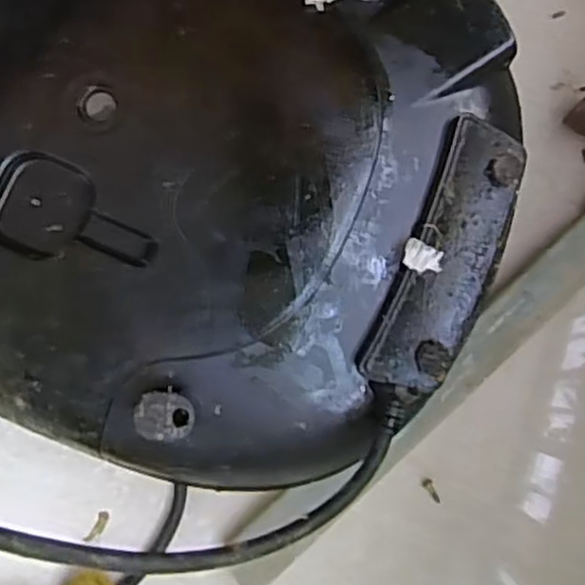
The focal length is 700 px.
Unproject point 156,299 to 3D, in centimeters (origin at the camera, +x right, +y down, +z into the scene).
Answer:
(-5.7, 0.1, 30.6)

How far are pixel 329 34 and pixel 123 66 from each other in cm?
9.3

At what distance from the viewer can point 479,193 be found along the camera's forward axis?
0.302m

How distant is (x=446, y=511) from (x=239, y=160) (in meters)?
0.217

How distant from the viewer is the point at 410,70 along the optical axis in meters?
0.307

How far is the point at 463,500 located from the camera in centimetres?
38.8

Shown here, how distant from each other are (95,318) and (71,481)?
0.141 meters

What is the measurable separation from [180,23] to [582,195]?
0.812ft

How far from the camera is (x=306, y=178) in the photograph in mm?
306

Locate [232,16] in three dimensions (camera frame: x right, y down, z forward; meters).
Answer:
(-0.028, -0.126, 0.304)

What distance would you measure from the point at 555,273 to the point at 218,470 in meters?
0.203

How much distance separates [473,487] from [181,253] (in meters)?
0.201

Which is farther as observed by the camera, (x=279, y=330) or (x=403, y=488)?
(x=403, y=488)

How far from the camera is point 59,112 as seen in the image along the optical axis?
12.05 inches

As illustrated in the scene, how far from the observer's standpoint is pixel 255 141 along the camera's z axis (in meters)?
0.303

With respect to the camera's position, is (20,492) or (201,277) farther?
(20,492)

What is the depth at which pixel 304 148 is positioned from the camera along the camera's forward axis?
12.02 inches

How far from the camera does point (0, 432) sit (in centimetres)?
42.0

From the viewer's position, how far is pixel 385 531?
398mm

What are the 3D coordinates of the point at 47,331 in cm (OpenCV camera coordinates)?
(-10.3, 1.4, 30.9)
